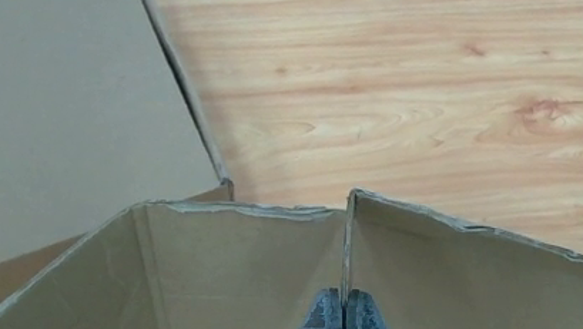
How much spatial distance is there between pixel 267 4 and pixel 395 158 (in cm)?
16.4

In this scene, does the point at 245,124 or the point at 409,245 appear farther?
the point at 245,124

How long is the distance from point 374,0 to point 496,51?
10.4 cm

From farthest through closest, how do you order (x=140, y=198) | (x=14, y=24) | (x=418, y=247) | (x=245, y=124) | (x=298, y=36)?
(x=298, y=36) → (x=245, y=124) → (x=14, y=24) → (x=140, y=198) → (x=418, y=247)

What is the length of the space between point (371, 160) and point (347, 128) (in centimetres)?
3.0

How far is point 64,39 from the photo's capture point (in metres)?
0.389

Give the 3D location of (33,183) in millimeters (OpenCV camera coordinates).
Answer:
(-134, 11, 336)

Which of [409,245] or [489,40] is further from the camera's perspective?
[489,40]

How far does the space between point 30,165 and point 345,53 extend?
0.235 metres

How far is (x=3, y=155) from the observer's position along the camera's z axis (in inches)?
13.56

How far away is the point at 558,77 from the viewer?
1.514 ft

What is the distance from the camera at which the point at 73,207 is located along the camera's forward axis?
0.328 metres

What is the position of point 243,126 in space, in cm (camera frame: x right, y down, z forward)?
(-3.2, -2.5, 43.3)

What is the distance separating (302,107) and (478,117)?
0.126 m

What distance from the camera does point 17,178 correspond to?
33.7 cm

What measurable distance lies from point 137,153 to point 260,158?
0.096 metres

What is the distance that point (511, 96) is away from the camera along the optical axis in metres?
0.452

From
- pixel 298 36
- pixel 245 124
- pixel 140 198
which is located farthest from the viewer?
pixel 298 36

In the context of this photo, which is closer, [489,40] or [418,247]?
[418,247]

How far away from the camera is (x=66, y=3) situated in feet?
1.325

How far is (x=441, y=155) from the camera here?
0.422 metres

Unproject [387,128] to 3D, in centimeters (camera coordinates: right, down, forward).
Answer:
(6.8, -2.4, 43.4)

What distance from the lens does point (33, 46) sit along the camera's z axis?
38.5cm
